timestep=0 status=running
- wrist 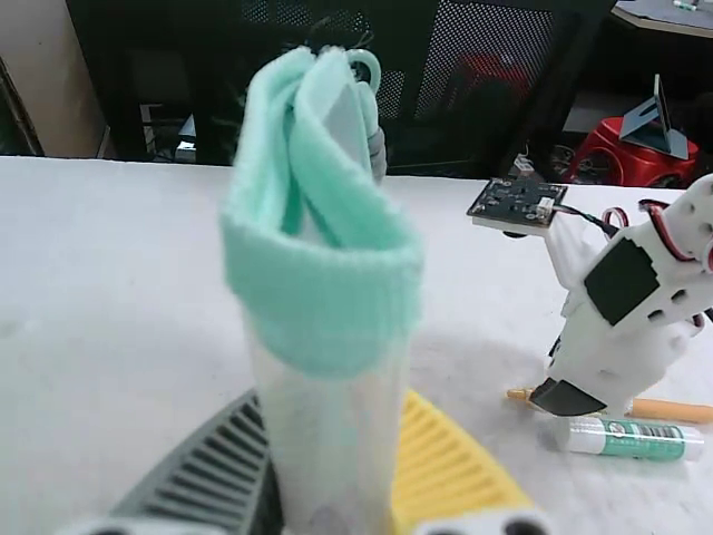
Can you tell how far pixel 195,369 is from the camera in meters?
Roughly 0.304 m
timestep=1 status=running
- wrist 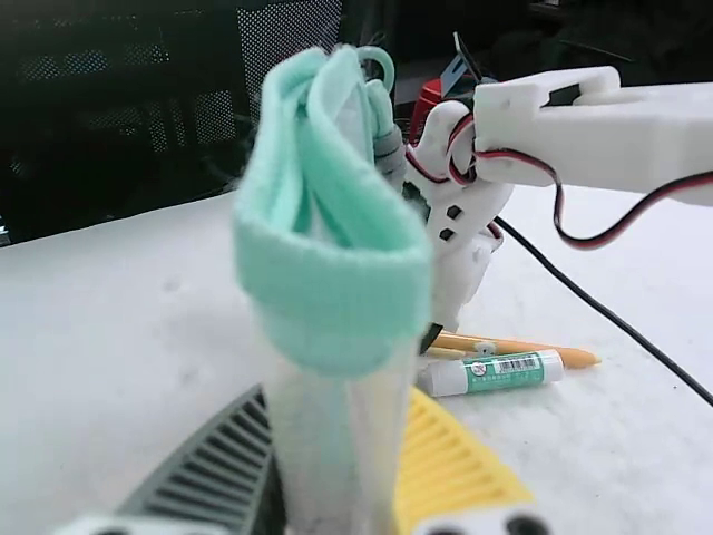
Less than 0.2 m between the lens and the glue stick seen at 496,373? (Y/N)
N
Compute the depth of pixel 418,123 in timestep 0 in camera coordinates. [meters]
Roughly 0.662 m
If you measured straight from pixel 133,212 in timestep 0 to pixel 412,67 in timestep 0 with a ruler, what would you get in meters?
Roughly 0.376 m
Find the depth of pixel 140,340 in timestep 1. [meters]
Roughly 0.342 m
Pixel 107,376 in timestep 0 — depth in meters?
Roughly 0.296 m
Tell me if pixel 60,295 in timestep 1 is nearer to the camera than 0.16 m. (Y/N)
N
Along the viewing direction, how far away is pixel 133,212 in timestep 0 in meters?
Roughly 0.415 m
